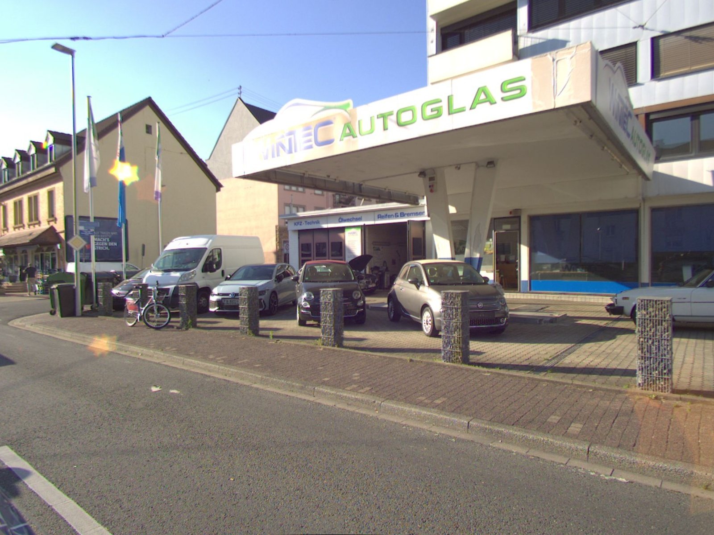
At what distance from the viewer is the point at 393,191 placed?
15.8 meters

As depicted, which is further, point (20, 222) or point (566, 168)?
point (20, 222)

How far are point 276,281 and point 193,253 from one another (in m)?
3.77

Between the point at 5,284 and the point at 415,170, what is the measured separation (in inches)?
1272

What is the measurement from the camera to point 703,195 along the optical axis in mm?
13719

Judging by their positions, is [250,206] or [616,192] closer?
[616,192]

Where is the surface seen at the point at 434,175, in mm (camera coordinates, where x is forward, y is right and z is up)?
(12399, 2137, 2461)

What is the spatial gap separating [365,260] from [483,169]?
9.20m

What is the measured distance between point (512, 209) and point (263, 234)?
95.1 feet

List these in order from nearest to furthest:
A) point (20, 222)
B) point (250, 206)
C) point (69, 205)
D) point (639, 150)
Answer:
point (639, 150), point (69, 205), point (20, 222), point (250, 206)

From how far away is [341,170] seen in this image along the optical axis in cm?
1242

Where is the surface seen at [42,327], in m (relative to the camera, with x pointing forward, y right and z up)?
(11.73, -8.58, -1.59)

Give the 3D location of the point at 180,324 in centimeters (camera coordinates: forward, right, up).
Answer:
(1062, -428, -135)

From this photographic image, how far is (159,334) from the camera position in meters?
10.0

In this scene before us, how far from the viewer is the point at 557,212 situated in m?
16.1

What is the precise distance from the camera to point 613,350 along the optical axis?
23.6 feet

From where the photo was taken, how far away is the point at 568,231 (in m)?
16.0

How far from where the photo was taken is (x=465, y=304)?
621cm

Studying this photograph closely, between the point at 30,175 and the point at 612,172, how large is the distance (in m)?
32.8

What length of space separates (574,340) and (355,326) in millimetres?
4444

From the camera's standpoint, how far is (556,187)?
15477 mm

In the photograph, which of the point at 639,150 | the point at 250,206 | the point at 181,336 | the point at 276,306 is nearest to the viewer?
the point at 181,336

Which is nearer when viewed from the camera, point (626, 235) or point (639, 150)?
point (639, 150)
